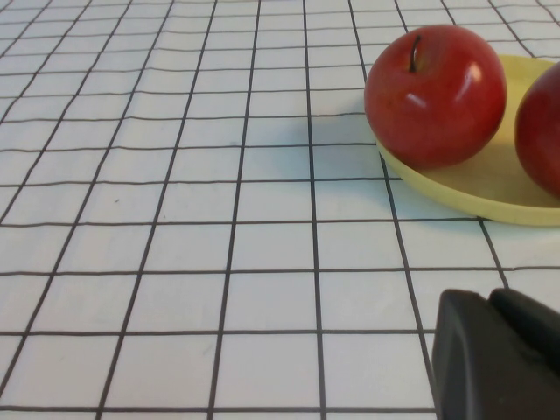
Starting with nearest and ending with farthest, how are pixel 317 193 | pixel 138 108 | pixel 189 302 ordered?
pixel 189 302 < pixel 317 193 < pixel 138 108

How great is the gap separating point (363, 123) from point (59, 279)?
232 mm

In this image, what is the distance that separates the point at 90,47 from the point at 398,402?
1.461 ft

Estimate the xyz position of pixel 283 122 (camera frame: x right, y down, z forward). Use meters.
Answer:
(0.005, -0.072, 0.401)

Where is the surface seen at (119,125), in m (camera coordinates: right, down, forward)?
(-0.121, -0.071, 0.408)

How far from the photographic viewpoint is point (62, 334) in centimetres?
26.8

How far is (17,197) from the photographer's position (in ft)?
1.142

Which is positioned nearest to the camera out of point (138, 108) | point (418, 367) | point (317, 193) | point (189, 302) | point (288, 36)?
point (418, 367)

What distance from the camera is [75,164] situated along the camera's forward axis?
37.3cm

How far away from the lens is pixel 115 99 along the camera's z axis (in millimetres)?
438

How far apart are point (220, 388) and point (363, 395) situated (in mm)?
64

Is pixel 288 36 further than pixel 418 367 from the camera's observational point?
Yes

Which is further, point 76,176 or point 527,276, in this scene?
point 76,176

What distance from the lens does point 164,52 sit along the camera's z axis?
50.0 centimetres

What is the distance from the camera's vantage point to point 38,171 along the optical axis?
0.369 m

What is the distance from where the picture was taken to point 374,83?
12.44 inches

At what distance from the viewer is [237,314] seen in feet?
0.884

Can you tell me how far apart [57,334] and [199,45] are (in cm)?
33.2

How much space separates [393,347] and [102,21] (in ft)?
1.577

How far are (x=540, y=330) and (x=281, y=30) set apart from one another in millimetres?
480

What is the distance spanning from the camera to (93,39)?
53.2cm

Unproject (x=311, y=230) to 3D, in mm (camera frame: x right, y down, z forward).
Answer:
(20, 8, 311)

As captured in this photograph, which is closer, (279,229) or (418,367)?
(418,367)
